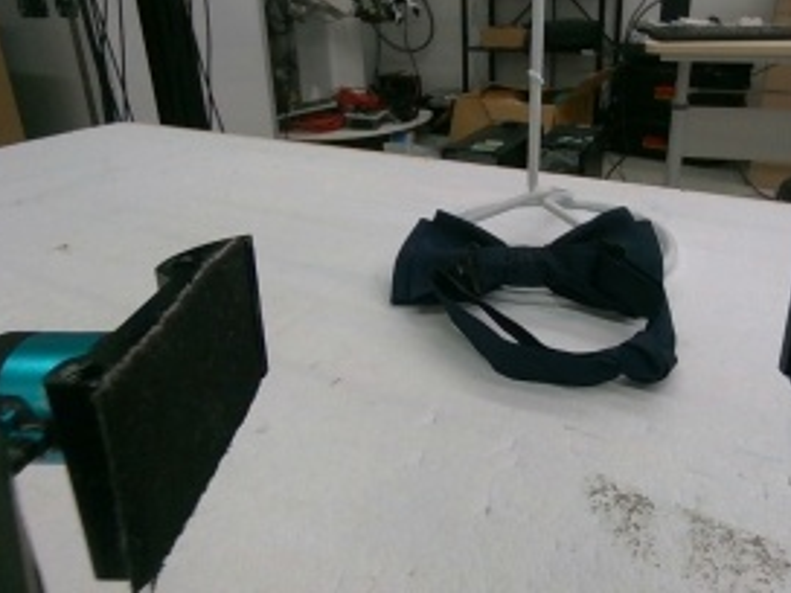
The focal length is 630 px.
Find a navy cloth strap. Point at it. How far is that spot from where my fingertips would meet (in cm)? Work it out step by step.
Where the fingertips would meet: at (505, 292), depth: about 11.2 cm
Navy cloth strap: at (600, 265), depth: about 26.3 cm
Forward = object depth - fingertip depth = 26.3 - 11.2 = 15.1 cm
Right of the fingertips: about 5.2 cm
Down from the fingertips: about 0.0 cm
Distance = sqrt(forward^2 + right^2 + down^2) = sqrt(15.1^2 + 5.2^2 + 0.0^2) = 16.0 cm
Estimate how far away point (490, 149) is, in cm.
169.2
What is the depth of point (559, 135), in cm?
189.7
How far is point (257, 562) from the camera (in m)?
0.160
